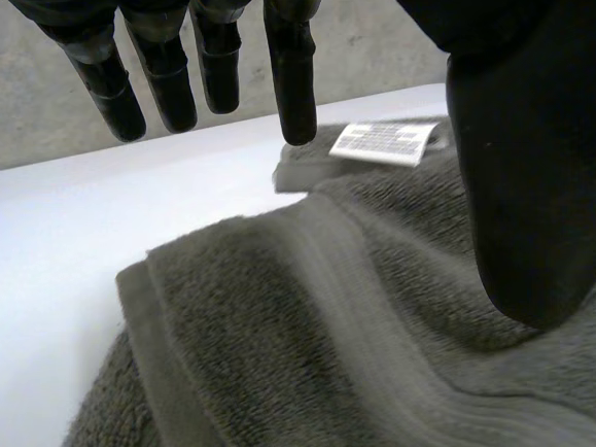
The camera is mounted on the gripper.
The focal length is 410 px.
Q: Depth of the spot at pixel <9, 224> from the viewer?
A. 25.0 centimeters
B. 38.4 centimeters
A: B.
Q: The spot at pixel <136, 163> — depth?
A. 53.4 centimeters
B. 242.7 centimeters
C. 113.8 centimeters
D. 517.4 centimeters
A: A.
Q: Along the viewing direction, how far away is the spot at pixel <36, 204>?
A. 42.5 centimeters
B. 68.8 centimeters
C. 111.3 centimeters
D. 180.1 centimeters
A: A.
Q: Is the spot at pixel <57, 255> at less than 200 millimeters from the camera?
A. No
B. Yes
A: A.
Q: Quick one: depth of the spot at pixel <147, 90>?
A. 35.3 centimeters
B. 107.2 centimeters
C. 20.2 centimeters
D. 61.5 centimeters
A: D.
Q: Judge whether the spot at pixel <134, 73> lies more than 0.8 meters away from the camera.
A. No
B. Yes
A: A.
